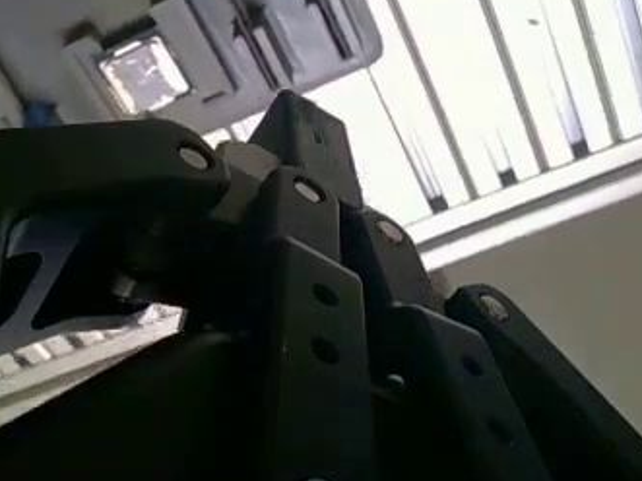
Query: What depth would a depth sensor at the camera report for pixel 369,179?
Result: It's about 41.4 cm away.
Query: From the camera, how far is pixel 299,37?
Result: Somewhere near 35.2 cm.
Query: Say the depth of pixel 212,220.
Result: Looks like 10.9 cm.
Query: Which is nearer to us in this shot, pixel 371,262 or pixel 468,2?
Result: Going with pixel 371,262.
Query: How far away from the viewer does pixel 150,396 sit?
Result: About 7.6 cm from the camera.
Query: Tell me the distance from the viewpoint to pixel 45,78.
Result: Roughly 35.9 cm from the viewpoint.
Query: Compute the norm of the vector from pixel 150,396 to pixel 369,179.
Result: I'd say 34.4 cm.
